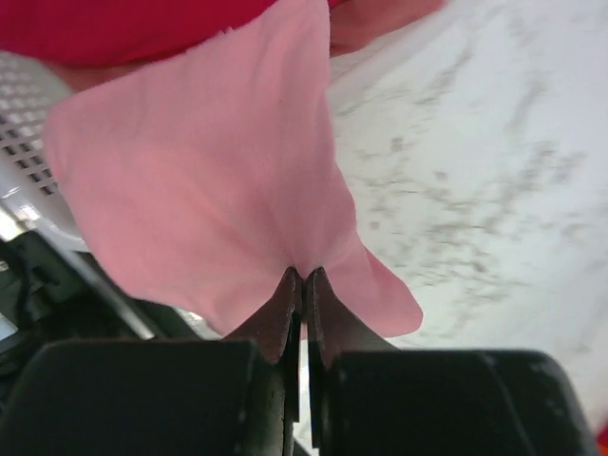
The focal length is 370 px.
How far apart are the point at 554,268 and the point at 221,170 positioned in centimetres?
46.0

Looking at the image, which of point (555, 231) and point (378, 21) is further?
point (555, 231)

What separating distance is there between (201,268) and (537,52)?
424 millimetres

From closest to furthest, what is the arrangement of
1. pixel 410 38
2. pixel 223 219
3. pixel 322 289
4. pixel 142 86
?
pixel 322 289, pixel 223 219, pixel 142 86, pixel 410 38

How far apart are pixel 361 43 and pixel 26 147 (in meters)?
0.278

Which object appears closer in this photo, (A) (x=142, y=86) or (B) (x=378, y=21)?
(A) (x=142, y=86)

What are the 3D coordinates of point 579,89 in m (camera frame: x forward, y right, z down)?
(0.425, 0.311, -0.161)

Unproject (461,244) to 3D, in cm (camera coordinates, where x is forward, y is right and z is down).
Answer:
(43.4, 17.7, 1.8)

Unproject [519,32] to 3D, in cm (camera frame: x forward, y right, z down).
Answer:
(39.2, 22.3, -20.9)

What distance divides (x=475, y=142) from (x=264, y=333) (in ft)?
1.304

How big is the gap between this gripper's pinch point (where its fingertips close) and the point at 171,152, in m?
0.120

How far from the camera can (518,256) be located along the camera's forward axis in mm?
457

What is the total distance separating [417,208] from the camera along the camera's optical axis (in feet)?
1.344

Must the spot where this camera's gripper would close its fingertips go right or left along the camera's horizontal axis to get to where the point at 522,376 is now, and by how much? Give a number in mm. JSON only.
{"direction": "right", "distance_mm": 20}

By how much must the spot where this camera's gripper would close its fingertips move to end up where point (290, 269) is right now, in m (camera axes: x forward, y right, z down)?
(-0.012, -0.005, -0.004)

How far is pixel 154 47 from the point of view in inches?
10.70

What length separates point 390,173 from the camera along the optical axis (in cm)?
39.3

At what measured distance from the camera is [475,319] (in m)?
0.464

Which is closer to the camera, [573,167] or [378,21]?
[378,21]

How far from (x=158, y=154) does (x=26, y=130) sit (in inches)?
6.50

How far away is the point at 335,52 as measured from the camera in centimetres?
29.3

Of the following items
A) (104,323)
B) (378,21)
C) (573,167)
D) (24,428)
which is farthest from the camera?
(573,167)

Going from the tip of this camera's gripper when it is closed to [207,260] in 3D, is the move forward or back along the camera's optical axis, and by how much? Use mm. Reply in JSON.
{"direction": "forward", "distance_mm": 54}

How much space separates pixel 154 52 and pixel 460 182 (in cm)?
32.7

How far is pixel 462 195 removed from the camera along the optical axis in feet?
1.376

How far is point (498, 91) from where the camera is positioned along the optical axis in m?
0.401

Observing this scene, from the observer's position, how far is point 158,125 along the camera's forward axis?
22.0 centimetres
